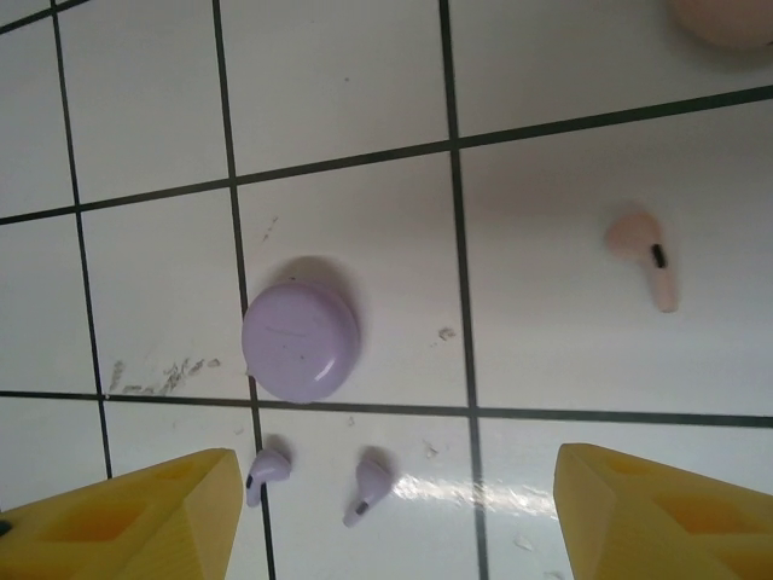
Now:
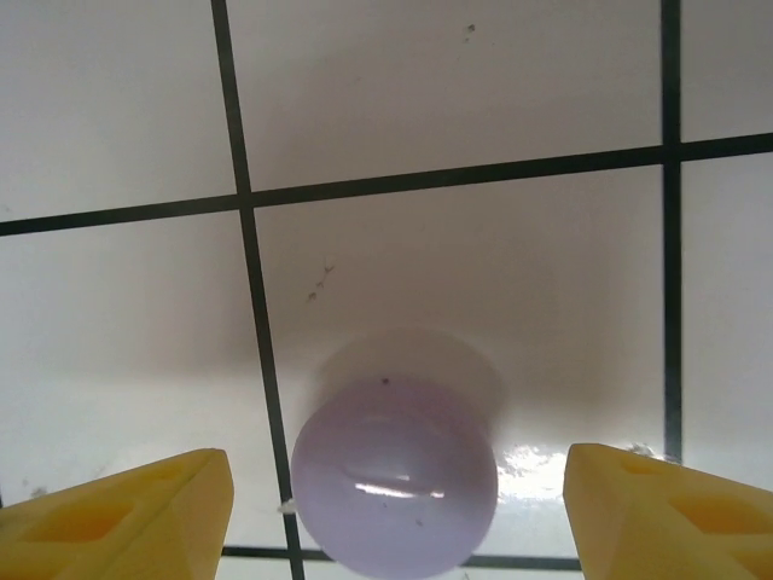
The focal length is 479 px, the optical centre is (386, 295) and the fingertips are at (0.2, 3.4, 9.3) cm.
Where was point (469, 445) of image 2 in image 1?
[336, 315]
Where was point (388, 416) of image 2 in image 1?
[289, 294]
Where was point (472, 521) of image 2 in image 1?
[331, 356]
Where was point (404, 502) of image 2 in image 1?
[295, 344]
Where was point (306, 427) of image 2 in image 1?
[252, 304]
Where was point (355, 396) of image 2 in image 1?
[280, 288]
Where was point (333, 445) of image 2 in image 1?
[262, 312]
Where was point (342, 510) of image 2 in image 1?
[264, 351]
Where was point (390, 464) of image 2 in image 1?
[290, 322]
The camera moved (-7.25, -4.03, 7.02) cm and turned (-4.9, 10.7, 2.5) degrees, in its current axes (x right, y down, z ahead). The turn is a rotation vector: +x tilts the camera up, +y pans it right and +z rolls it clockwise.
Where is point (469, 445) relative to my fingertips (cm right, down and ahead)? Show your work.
In image 1: (336, 315)
Lens distortion: small
Without the rotation = (336, 315) rotated by (4.9, -10.7, -2.5) degrees = (243, 278)
Parallax in x = 243 - 469 = -226 px
Pixels from centre = 243 - 386 = -143 px
Depth = (focal length · move right - pixels from centre · move ahead) / parallax = (479 · (-7.25) - (-143) · 7.02) / (-226) = (-3472.75 - (-1003.86)) / (-226) = -2468.89 / (-226) = 10.9 cm
Right of the camera = (x - centre x) · depth / focal length = (469 - 386) · 10.9 / 479 = 1.9 cm
Down from the camera = (y - centre y) · depth / focal length = (445 - 295) · 10.9 / 479 = 3.4 cm
Offset = (right, down, depth) - fingertips = (1.9, 3.4, 10.9) - (0.2, 3.4, 9.3) = (1.7, 0.0, 1.6) cm
Between the fingers? maybe
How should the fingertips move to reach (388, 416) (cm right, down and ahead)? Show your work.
In image 1: (289, 294)
Lens distortion: small
Without the rotation = (289, 294) rotated by (4.9, -10.7, -2.5) degrees = (190, 258)
Parallax in x = 190 - 388 = -198 px
Pixels from centre = 190 - 386 = -196 px
Depth = (focal length · move right - pixels from centre · move ahead) / parallax = (479 · (-7.25) - (-196) · 7.02) / (-198) = (-3472.75 - (-1375.92)) / (-198) = -2096.83 / (-198) = 10.6 cm
Right of the camera = (x - centre x) · depth / focal length = (388 - 386) · 10.6 / 479 = 0.0 cm
Down from the camera = (y - centre y) · depth / focal length = (416 - 295) · 10.6 / 479 = 2.7 cm
Offset = (right, down, depth) - fingertips = (0.0, 2.7, 10.6) - (0.2, 3.4, 9.3) = (-0.2, -0.7, 1.3) cm
Between the fingers? maybe
